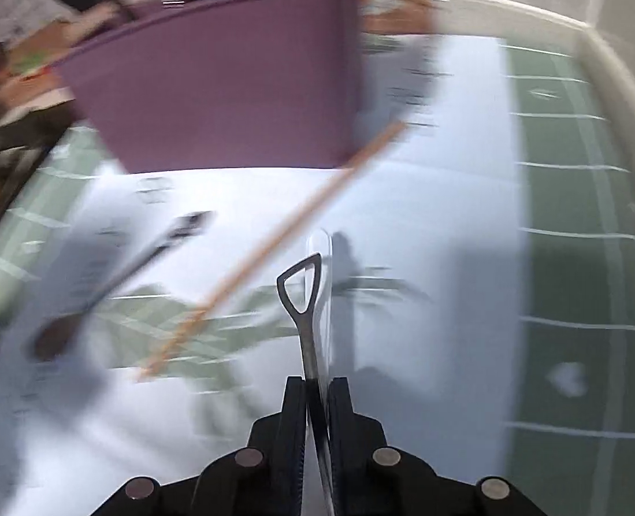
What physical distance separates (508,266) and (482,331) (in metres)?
0.036

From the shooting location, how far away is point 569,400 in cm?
11.1

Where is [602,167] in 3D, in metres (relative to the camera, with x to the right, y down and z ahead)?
(0.162, -0.057, 0.152)

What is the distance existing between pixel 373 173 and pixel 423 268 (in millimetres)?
65

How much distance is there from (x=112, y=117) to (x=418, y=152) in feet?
0.618

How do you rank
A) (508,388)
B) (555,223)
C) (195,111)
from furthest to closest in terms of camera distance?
1. (195,111)
2. (555,223)
3. (508,388)

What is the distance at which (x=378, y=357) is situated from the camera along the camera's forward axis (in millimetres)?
139

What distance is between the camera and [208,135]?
0.626 ft

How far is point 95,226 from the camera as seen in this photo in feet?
0.695

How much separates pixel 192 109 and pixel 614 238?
23.0 centimetres

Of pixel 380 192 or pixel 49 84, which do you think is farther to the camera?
pixel 49 84

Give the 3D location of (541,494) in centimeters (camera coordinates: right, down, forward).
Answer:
(8.8, 8.8, 9.4)

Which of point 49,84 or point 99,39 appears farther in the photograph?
point 49,84

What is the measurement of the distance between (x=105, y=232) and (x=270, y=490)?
0.203 m

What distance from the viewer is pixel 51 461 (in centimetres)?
12.6

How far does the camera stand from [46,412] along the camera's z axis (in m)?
0.141

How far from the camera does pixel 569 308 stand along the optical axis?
13.0 cm

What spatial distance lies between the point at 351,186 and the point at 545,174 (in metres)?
0.113

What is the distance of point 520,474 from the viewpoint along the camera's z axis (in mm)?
102

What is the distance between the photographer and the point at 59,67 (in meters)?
0.150

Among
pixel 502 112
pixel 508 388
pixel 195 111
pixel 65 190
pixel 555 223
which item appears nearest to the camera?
pixel 508 388

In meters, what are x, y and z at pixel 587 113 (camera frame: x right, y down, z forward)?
(0.179, -0.103, 0.174)
